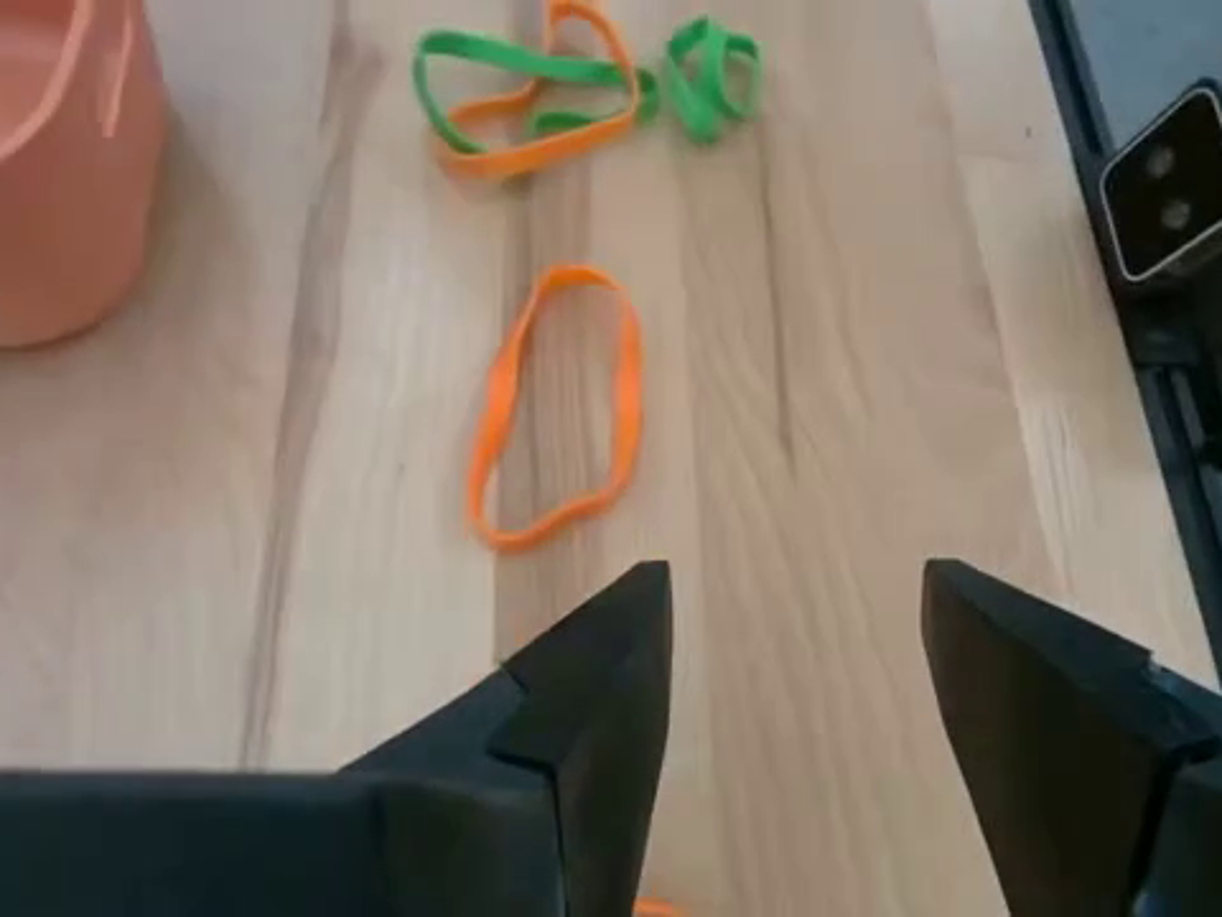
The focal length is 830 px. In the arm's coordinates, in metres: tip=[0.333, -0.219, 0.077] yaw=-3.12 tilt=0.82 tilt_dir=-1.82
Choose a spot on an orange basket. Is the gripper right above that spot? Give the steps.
Orange basket: pixel (26, 278)
Spot straight below the gripper: (664, 703)
Gap right in the picture ≈ -0.129 m
Gap up in the picture ≈ 0.065 m
Picture right, in the arm's axes = (cos(yaw), sin(yaw)) = (cos(-3.12), sin(-3.12)) = (-1.000, -0.022)
Picture up, in the arm's axes = (-sin(yaw), cos(yaw)) = (0.022, -1.000)
Move = gap right · picture right + gap up · picture up = -0.129 · (-1.000, -0.022) + 0.065 · (0.022, -1.000) = (0.130, -0.062) m
New position = tip + move = (0.333, -0.219) + (0.130, -0.062) = (0.463, -0.281) m
Length of the move = √(0.130² + (-0.062)²) = 0.144 m
Lined up (within 0.02 m)? 0.144 ≥ 0.02, so no
